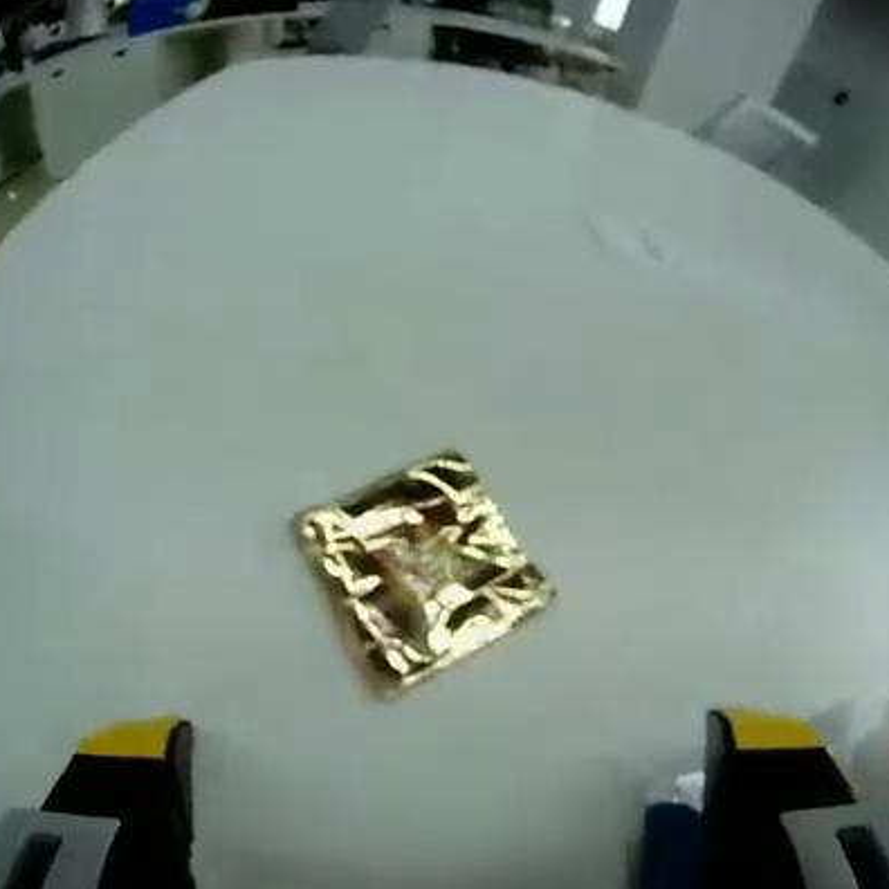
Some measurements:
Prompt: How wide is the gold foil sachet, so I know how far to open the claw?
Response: 6.3 centimetres.

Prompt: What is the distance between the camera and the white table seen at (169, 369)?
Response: 16.9 centimetres.

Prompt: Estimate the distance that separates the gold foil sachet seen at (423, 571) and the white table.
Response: 13.4 centimetres.

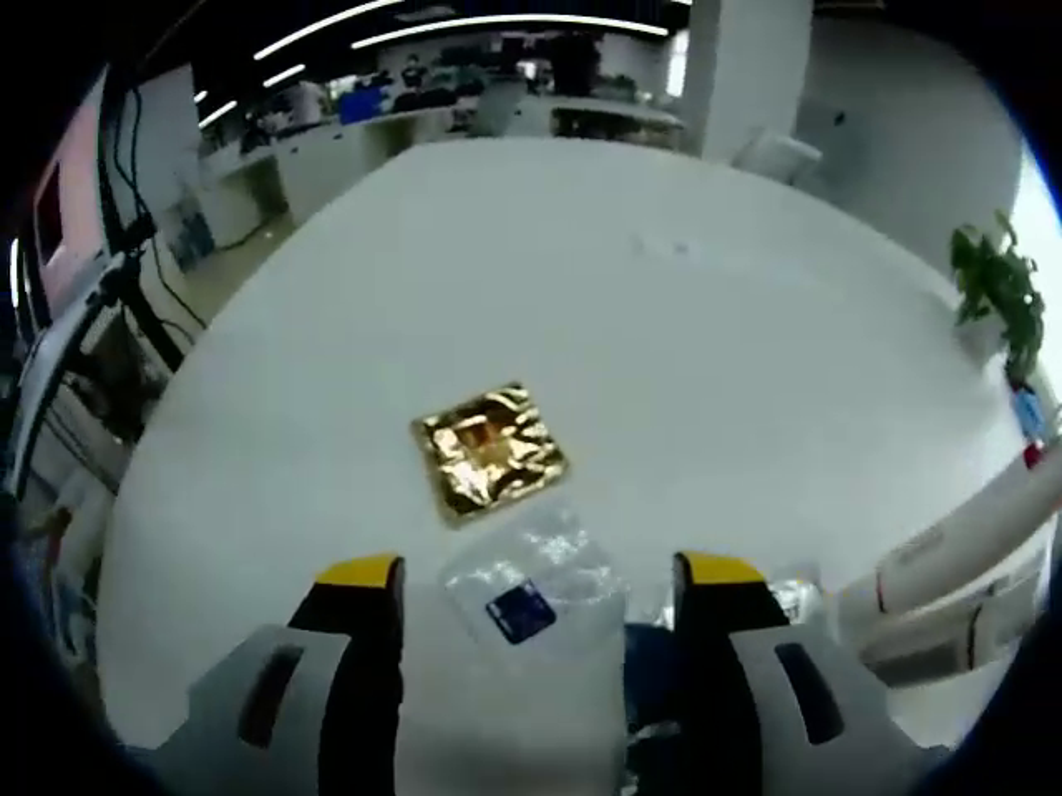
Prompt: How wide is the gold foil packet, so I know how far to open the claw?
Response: 6.2 centimetres.

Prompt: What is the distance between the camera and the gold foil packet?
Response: 17.3 centimetres.

